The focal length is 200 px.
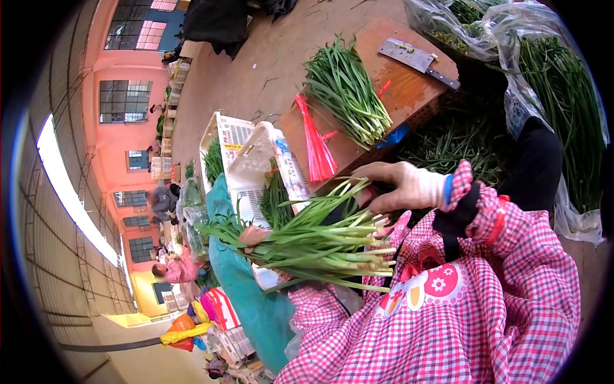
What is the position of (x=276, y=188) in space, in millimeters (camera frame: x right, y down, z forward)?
(-189, -26, 921)

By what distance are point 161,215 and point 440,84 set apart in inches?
131.39

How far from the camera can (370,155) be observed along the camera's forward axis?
2.232 ft

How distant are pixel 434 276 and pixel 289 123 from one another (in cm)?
69.9

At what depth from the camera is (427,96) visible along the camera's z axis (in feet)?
1.338

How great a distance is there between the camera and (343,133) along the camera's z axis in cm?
55.3

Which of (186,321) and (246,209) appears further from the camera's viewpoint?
(186,321)

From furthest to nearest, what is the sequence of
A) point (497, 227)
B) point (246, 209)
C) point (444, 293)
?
1. point (246, 209)
2. point (444, 293)
3. point (497, 227)

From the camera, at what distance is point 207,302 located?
5.481ft

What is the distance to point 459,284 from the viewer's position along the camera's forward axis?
0.207 metres

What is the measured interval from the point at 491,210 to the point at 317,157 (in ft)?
1.737

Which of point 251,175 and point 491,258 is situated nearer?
point 491,258

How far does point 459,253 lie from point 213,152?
1320 mm

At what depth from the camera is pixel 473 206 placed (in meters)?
0.210

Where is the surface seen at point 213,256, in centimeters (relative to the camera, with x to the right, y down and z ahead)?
(-57.4, 34.9, 96.0)

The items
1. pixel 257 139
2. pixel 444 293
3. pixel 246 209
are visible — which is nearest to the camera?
pixel 444 293

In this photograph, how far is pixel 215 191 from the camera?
1045mm

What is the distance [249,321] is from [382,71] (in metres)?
1.237

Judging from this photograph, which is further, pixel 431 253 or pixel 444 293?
pixel 431 253

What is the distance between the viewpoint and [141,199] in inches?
177.40

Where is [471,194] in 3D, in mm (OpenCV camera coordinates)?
(217, 0, 211)

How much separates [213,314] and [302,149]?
2.050m

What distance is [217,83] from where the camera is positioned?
1813 mm
